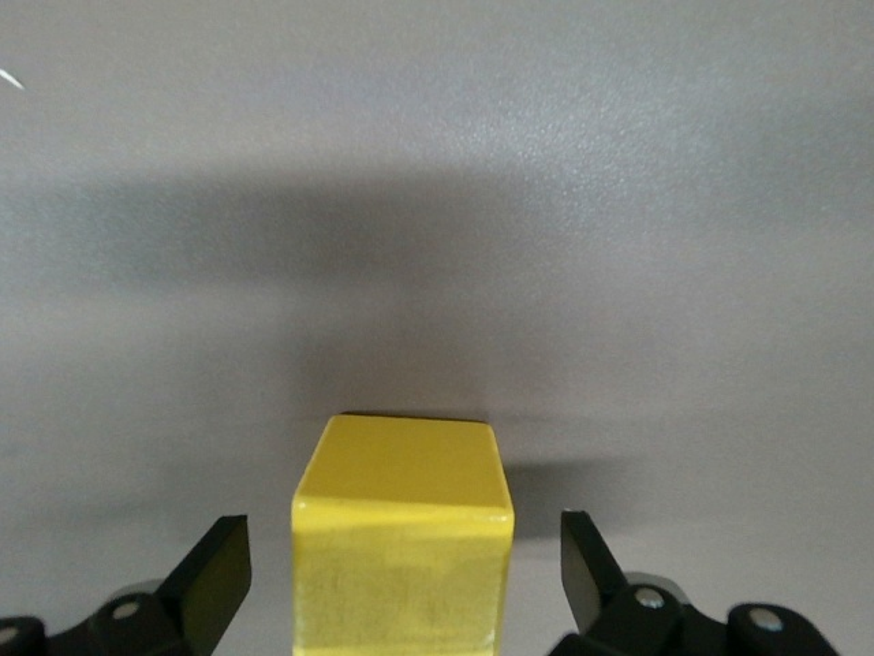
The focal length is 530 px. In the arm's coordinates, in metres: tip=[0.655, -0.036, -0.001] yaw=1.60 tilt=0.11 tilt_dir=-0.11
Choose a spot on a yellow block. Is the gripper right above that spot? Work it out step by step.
Yellow block: pixel (402, 509)
Where the gripper would land: (405, 522)
Offset right in the image: about 0.003 m
Offset up in the image: about 0.031 m
Image right, in the arm's axes = (cos(yaw), sin(yaw)) = (cos(1.60), sin(1.60)) = (-0.029, 1.000)
Image up, in the arm's axes = (-sin(yaw), cos(yaw)) = (-1.000, -0.029)
Move = offset right * image right + offset up * image up = 0.003 * (-0.029, 1.000) + 0.031 * (-1.000, -0.029) = (-0.031, 0.002) m
Target = tip + move = (0.655, -0.036) + (-0.031, 0.002) = (0.624, -0.034) m
Distance to move = sqrt((-0.031)^2 + 0.002^2) = 0.031 m
Lined up (within 0.02 m)? 0.031 >= 0.02, so no
